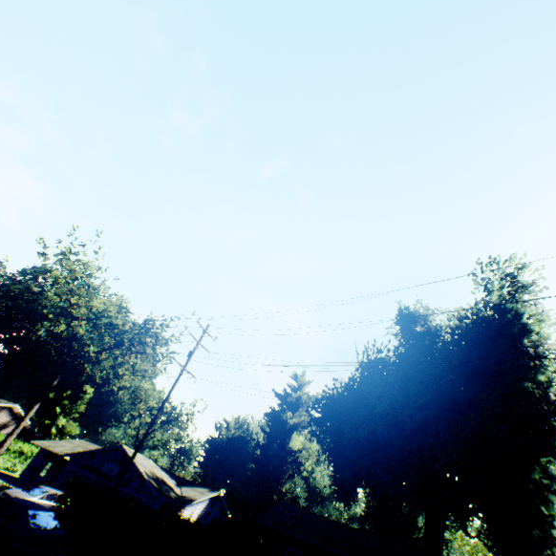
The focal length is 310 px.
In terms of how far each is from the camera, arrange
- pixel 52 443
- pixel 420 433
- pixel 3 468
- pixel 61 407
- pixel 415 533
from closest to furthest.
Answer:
pixel 420 433 → pixel 52 443 → pixel 3 468 → pixel 415 533 → pixel 61 407

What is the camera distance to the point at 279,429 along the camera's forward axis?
41957 millimetres

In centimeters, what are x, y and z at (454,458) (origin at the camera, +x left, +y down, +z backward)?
(-1551, 1577, -2592)

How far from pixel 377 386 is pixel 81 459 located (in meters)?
27.7

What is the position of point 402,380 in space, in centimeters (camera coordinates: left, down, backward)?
(-1002, 820, -2387)

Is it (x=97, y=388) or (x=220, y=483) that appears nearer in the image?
(x=220, y=483)

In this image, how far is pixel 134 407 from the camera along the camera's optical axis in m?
51.4

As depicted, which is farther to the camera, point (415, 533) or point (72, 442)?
point (415, 533)

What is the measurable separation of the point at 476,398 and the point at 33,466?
45.4 m

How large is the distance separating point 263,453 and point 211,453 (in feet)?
72.7

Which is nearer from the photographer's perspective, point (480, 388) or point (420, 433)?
point (480, 388)

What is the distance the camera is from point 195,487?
31819 millimetres

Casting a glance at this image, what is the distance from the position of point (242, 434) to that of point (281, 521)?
38.2m

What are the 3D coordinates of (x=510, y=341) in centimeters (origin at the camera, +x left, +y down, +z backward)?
(-1844, 502, -2340)

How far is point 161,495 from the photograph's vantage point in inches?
959

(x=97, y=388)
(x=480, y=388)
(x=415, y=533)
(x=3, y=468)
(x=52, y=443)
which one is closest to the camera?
(x=480, y=388)

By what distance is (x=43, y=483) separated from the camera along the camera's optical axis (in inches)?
1246

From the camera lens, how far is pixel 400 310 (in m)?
36.9

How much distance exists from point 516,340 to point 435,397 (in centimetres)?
742

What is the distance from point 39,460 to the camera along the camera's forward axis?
34.6 metres

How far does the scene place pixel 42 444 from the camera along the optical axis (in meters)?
34.8

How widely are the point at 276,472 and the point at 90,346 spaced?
3481 centimetres

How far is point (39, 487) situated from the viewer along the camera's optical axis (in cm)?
2015
